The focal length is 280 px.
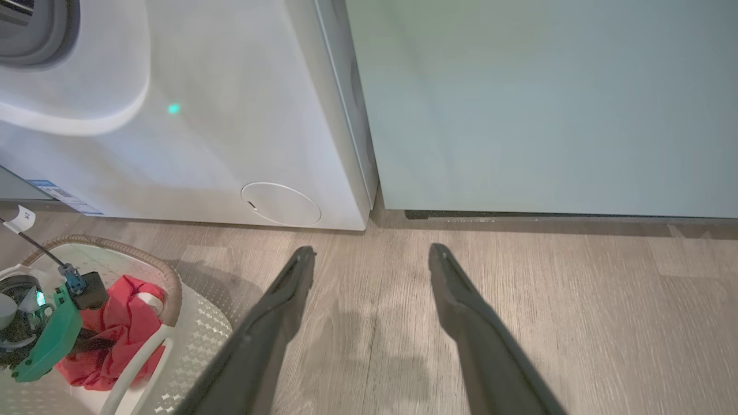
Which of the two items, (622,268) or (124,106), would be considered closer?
(124,106)

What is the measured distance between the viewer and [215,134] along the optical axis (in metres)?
0.28

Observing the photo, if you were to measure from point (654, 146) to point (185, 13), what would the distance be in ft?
1.24

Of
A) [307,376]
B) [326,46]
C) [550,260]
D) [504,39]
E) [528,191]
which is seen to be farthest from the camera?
[550,260]

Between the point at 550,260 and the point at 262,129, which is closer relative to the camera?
the point at 262,129

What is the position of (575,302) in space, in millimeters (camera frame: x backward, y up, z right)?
(-347, -119, 263)

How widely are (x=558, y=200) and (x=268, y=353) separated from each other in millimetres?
344

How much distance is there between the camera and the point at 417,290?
0.38m

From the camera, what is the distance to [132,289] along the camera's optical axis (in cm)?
40.8

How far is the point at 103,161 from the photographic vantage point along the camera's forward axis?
0.36 metres

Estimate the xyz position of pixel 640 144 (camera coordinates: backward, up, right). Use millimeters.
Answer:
(-227, 54, 232)

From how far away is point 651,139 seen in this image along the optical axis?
0.22m

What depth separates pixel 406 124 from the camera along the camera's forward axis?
0.799 feet

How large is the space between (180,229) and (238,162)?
306 millimetres

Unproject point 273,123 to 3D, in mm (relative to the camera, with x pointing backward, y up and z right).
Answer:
(-258, 79, -87)

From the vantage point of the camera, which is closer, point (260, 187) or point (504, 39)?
point (504, 39)

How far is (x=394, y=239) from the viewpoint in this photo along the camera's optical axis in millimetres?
436

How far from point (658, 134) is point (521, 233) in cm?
21.8

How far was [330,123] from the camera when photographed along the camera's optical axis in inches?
10.05

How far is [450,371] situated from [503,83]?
0.31 m

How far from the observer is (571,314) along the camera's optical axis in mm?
340

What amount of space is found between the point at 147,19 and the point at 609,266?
0.56 metres

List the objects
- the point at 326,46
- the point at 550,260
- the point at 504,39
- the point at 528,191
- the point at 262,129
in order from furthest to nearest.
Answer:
the point at 550,260, the point at 528,191, the point at 262,129, the point at 326,46, the point at 504,39
